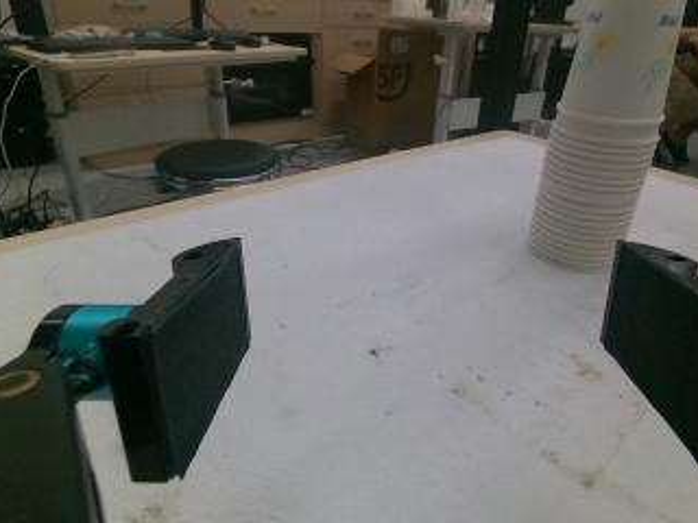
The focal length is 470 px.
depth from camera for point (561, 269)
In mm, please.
350 millimetres.
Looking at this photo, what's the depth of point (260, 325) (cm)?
27.9 centimetres.
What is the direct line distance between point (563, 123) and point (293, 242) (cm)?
21.8 centimetres.
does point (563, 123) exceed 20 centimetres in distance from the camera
Yes.
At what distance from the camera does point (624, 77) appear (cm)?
28.2 centimetres.
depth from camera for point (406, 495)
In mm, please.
181 millimetres.
